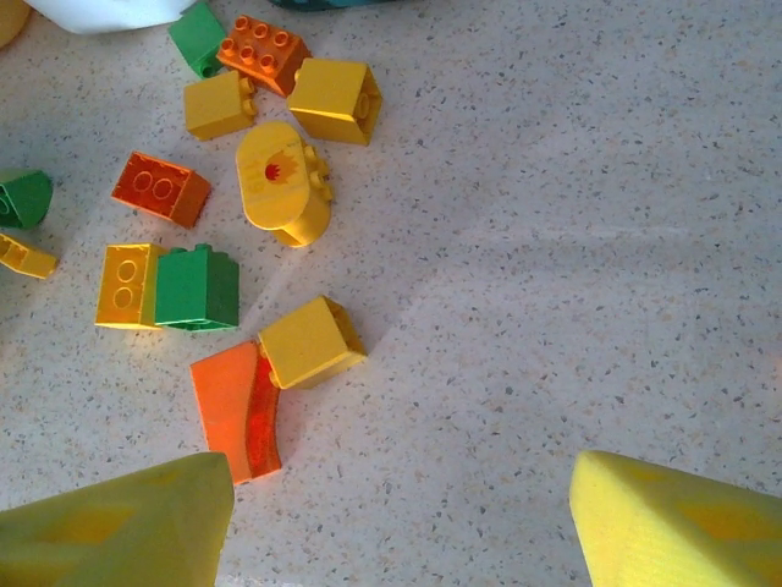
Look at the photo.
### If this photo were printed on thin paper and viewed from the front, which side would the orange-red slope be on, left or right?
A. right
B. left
B

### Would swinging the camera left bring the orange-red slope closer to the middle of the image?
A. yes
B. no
A

